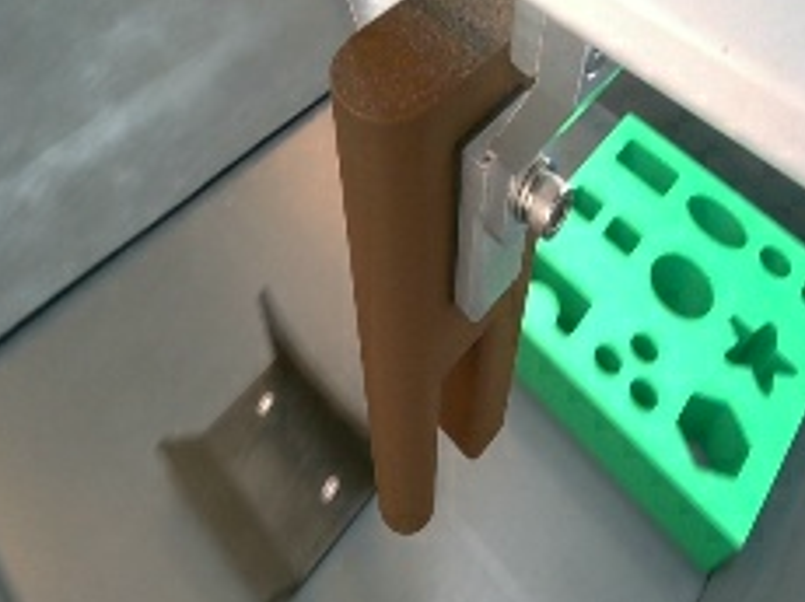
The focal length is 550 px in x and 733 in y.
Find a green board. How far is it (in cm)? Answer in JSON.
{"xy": [673, 330], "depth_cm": 42.6}
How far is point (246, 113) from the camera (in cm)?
54.9
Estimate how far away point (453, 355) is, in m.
0.159
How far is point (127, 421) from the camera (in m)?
0.428
